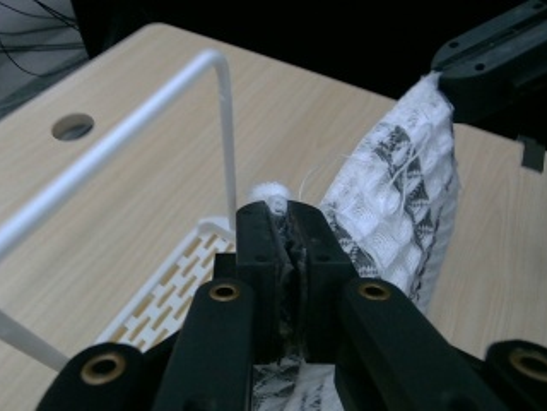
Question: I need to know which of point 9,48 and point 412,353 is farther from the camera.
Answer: point 9,48

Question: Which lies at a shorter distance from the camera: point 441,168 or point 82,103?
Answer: point 441,168

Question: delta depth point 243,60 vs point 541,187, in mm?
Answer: 106

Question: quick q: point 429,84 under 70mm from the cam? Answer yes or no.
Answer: No.

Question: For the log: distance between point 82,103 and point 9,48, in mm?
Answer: 1583

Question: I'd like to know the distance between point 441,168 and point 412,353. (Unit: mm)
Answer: 80

